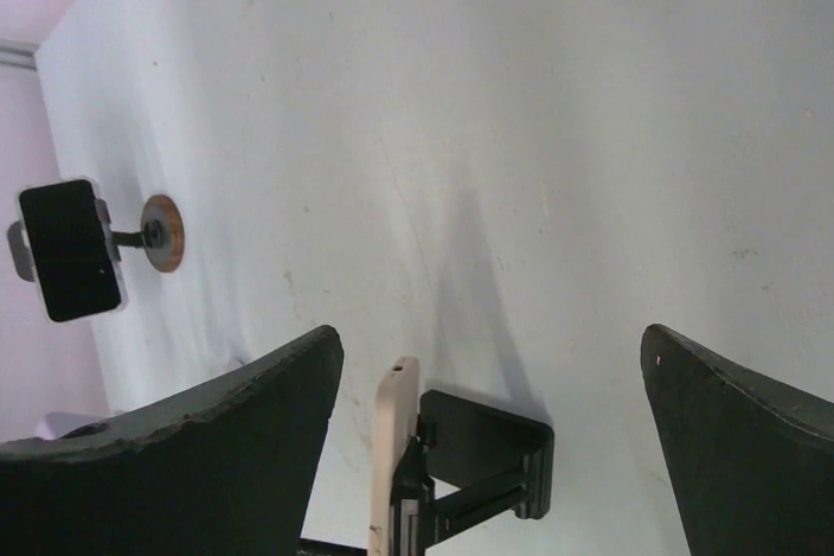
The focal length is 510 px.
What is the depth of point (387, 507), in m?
0.283
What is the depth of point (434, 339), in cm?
40.0
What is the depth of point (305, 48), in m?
0.442
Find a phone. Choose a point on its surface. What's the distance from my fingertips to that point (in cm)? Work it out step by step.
Where the fingertips would meet: at (488, 333), depth ~ 14.9 cm
Phone: at (66, 229), depth ~ 52.9 cm
Forward = object depth - fingertip depth = 52.9 - 14.9 = 38.0 cm
Right of the fingertips ~ -44.5 cm
Down from the fingertips ~ -6.3 cm
Straight-line distance = sqrt(forward**2 + right**2 + down**2) = sqrt(38.0**2 + (-44.5)**2 + (-6.3)**2) = 58.9 cm
